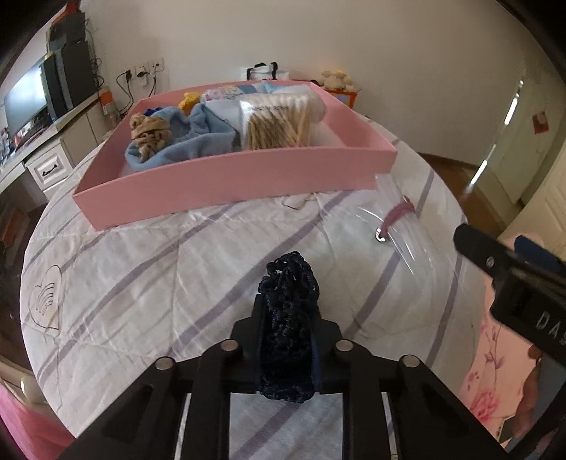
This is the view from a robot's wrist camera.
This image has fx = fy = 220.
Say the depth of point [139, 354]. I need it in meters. 0.128
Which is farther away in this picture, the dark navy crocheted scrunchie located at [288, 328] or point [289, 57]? point [289, 57]
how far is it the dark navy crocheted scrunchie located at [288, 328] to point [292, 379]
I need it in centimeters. 2.3
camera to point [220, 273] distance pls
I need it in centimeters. 17.3
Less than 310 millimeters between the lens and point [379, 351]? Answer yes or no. Yes
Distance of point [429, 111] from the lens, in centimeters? 126.7
